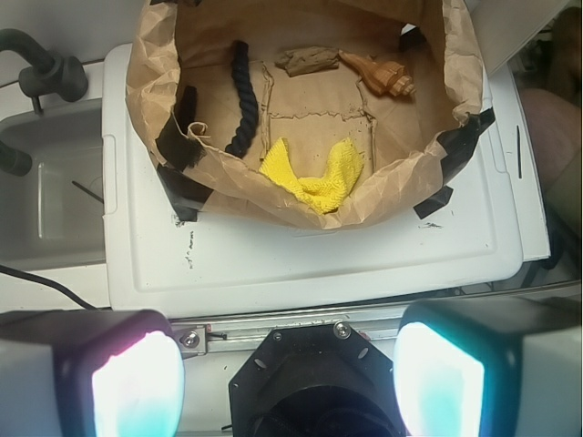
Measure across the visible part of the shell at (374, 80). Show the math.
Actual size: about 2.7 cm
Opposite edges: (372, 92), (378, 63)
Size in pixels = sqrt((378 - 372)^2 + (92 - 63)^2) = 30 px
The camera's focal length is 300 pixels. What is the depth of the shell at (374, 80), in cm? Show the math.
Distance = focal length * actual size / size in pixels = 300 * 2.7 / 30 = 27.0 cm
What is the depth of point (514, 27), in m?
0.244
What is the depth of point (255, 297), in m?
0.289
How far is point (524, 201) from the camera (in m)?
0.296
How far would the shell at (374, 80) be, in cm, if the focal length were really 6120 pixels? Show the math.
Distance = focal length * actual size / size in pixels = 6120 * 2.7 / 30 = 550.8 cm
